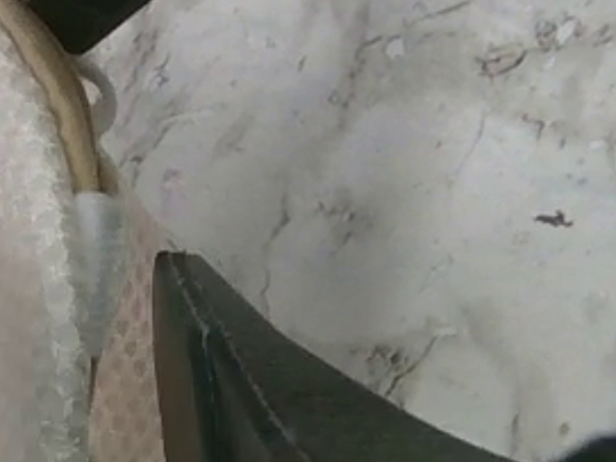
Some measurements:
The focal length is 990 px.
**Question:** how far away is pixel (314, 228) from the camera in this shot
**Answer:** The depth is 29.1 centimeters.

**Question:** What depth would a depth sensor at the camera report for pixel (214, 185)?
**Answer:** 29.7 centimeters.

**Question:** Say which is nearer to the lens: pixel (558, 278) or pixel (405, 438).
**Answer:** Pixel (405, 438) is closer.

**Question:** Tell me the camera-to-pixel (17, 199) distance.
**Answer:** About 15.6 centimeters from the camera.

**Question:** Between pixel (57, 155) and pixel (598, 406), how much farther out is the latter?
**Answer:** by 11.5 centimeters

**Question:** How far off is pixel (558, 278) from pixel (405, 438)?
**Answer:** Just about 20.2 centimeters.

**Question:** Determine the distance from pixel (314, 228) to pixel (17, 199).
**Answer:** About 14.3 centimeters, straight-line.

